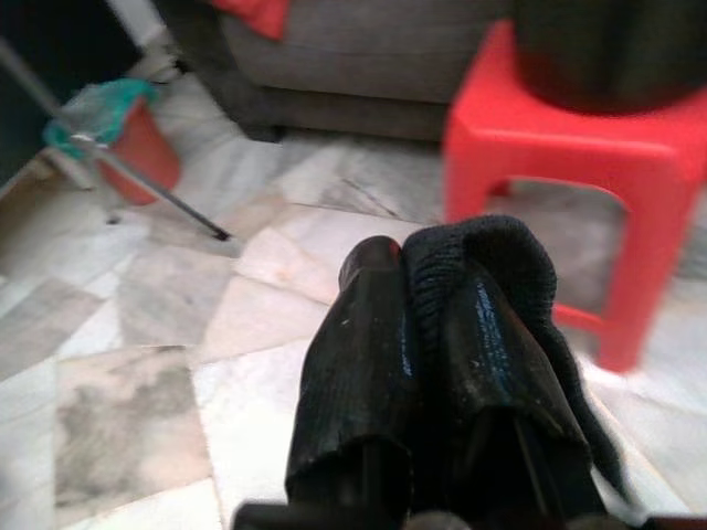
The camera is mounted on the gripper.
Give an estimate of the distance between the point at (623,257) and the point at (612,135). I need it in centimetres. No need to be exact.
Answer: approximately 16 centimetres
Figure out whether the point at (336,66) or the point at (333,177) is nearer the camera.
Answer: the point at (336,66)
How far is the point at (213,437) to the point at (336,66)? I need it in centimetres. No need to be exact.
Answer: approximately 73 centimetres
